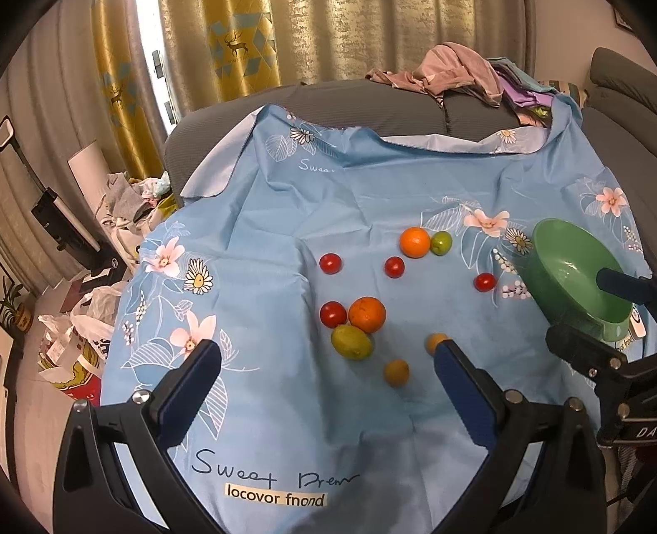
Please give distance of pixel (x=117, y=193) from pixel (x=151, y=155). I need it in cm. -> 49.1cm
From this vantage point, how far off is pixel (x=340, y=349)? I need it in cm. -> 25.7cm
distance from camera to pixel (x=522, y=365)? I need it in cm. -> 20.2cm
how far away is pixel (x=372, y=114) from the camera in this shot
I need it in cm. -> 54.9cm
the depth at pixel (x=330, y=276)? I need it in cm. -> 35.6cm
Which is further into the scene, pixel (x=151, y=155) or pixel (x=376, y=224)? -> pixel (x=151, y=155)
